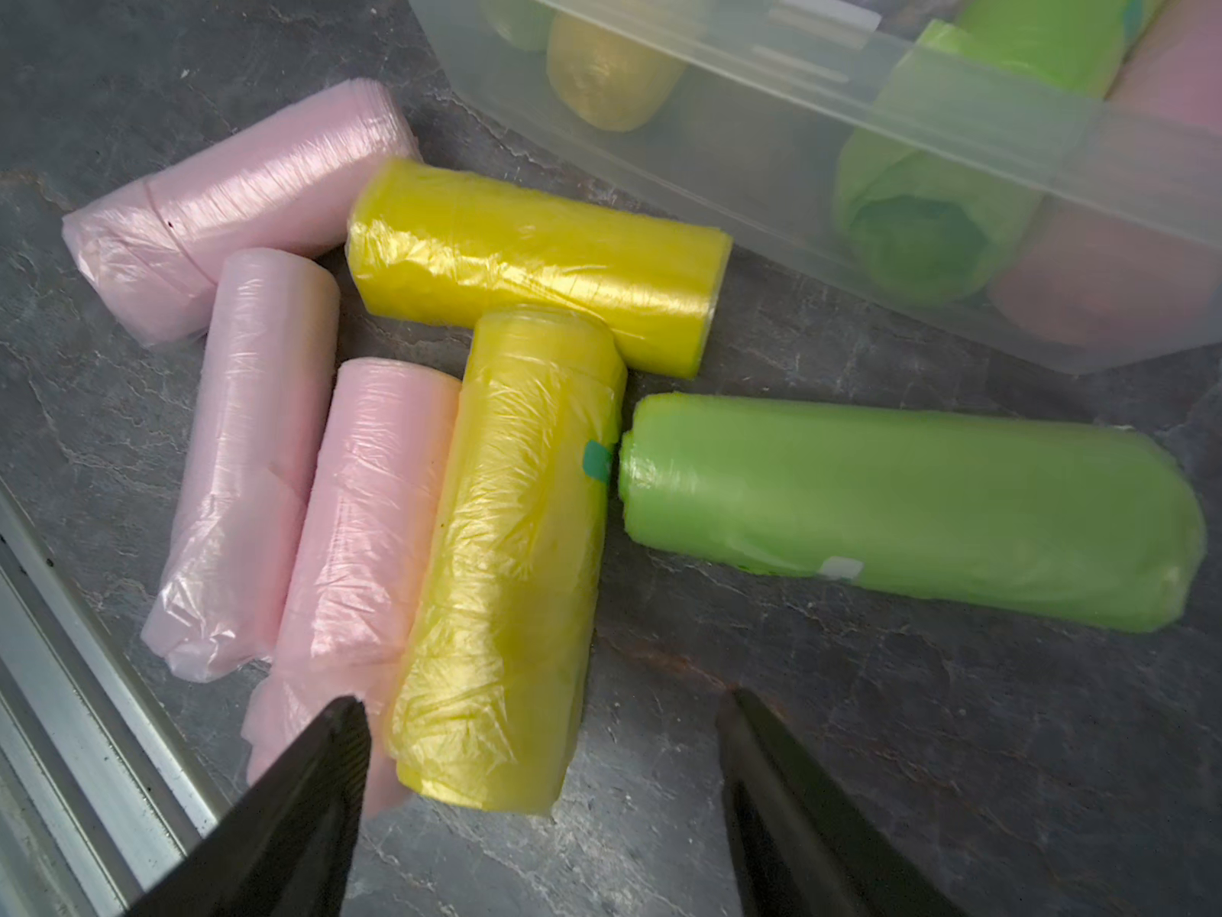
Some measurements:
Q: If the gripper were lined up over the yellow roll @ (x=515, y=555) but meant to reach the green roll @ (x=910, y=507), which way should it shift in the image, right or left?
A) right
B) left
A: A) right
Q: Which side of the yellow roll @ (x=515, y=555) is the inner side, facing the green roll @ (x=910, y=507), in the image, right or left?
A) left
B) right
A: B) right
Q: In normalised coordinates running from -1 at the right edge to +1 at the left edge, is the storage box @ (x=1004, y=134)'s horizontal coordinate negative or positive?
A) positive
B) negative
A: B) negative
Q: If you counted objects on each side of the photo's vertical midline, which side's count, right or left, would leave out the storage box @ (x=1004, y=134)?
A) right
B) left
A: B) left
